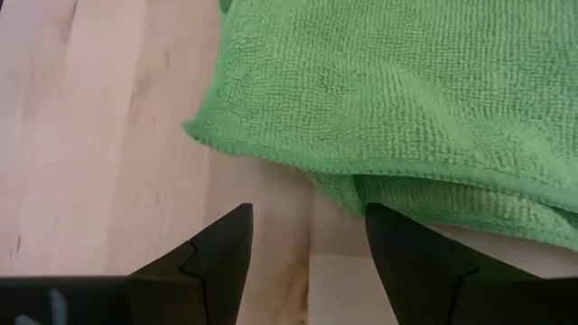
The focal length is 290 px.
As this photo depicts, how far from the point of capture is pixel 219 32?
146 mm

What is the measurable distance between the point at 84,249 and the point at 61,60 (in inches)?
4.17

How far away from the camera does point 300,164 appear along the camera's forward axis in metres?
0.105

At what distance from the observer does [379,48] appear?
11.9cm

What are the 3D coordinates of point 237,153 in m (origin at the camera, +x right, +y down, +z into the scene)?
(-0.018, -0.004, 0.107)

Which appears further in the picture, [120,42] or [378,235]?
[120,42]

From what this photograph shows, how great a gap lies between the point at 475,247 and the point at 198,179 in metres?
0.115

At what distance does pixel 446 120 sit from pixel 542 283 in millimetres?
72

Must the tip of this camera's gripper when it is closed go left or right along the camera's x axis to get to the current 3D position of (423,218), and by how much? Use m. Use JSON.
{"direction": "right", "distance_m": 0.039}

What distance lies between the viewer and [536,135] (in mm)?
101

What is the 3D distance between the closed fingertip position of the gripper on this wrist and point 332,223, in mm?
14

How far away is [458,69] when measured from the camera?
0.113m

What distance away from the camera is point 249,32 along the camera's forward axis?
4.54 inches

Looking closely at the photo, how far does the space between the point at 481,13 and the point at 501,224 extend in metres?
0.084

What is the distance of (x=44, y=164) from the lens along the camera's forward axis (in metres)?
0.151

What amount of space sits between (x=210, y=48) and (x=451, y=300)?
140 millimetres

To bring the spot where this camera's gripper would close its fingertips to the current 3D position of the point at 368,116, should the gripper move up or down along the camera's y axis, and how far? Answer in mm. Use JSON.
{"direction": "up", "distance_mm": 36}

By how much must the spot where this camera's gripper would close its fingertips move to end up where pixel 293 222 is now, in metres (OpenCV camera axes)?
(-0.007, 0.006, 0.013)

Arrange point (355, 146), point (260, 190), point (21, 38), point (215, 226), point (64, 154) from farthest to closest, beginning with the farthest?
point (21, 38) → point (64, 154) → point (260, 190) → point (355, 146) → point (215, 226)

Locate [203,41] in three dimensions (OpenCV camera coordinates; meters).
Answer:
(-0.041, -0.061, 0.146)

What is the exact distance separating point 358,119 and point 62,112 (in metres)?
0.154

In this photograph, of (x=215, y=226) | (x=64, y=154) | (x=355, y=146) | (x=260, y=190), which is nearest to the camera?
(x=215, y=226)

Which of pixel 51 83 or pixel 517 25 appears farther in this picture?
pixel 51 83

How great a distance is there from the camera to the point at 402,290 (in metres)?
0.082

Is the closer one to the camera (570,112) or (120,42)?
(570,112)

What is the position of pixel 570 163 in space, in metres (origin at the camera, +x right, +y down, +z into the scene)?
(0.096, 0.000, 0.098)

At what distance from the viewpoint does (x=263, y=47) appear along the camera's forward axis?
114 millimetres
